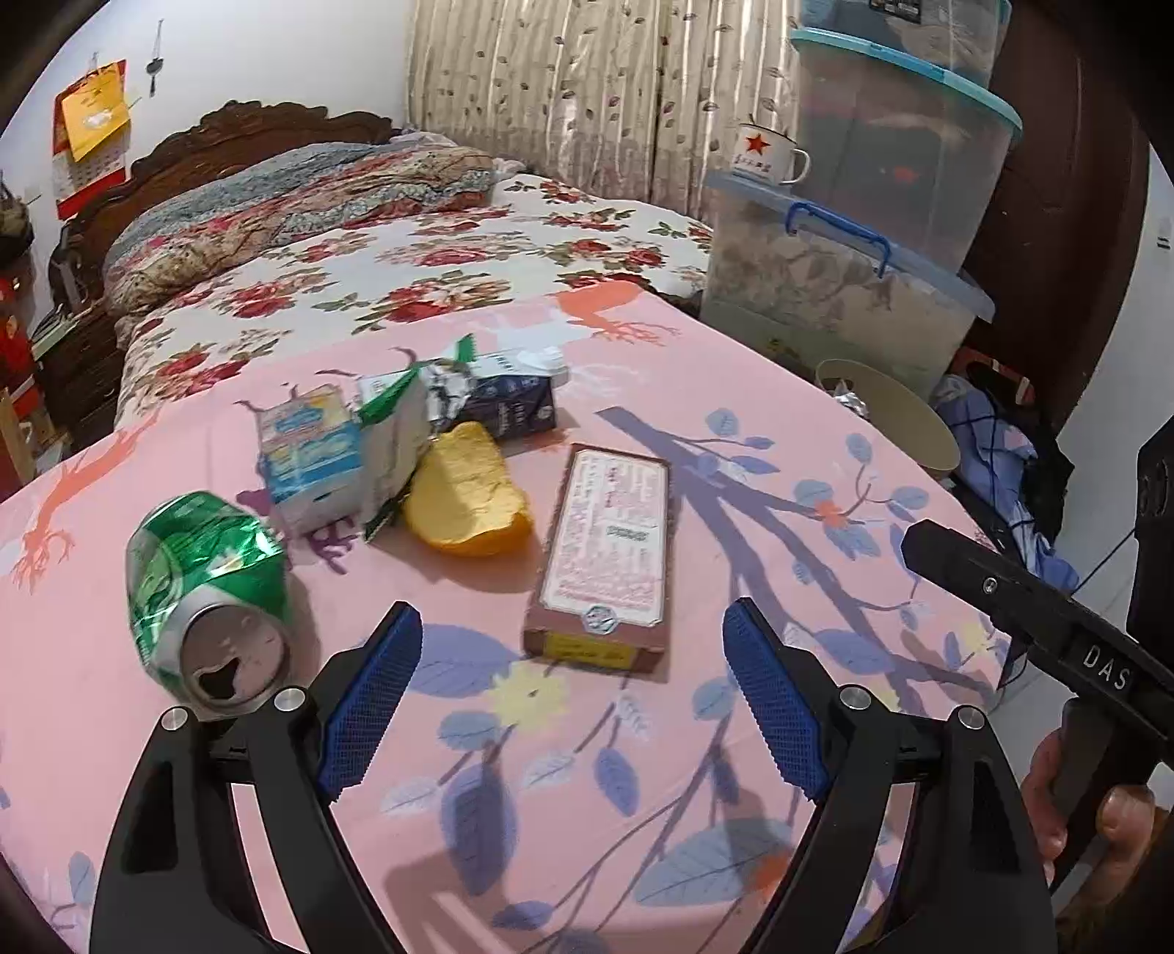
Input: Which way should the star mug slide to get farther from the centre of the photo, left or right? Format: JSON
Output: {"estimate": "right"}
Input: Scanning the photo from its right edge to its left, does the centre come after or before the star mug? Format: JSON
Output: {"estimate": "after"}
